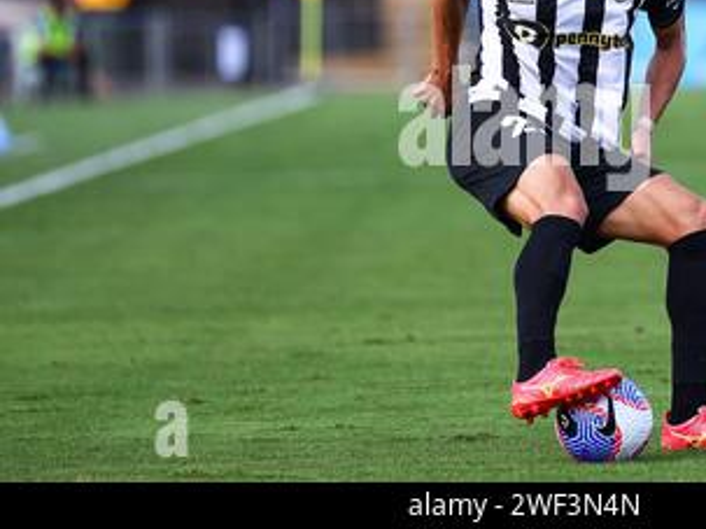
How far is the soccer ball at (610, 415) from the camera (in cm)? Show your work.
Edge pixels: (563, 448), (651, 406)
True size ~ 31.9 cm
Apparent size = sqrt((651 - 563)**2 + (448 - 406)**2) = 98 px
Focal length ~ 5940 px
Distance from the camera = focal length * true size / apparent size = 5940 * 31.9 / 98 = 1933.5 cm
